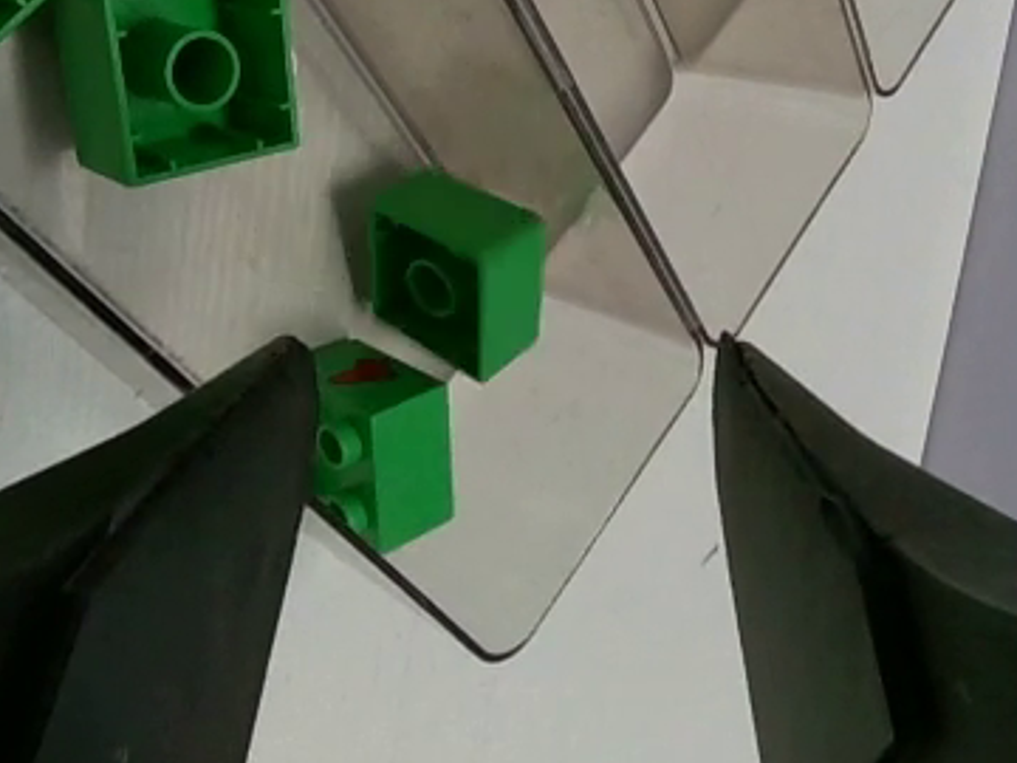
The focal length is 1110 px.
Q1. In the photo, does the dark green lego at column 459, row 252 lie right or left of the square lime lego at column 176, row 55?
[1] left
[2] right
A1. [2] right

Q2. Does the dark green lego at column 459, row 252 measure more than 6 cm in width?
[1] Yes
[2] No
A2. [2] No

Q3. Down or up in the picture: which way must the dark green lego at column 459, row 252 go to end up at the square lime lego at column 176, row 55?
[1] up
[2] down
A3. [1] up

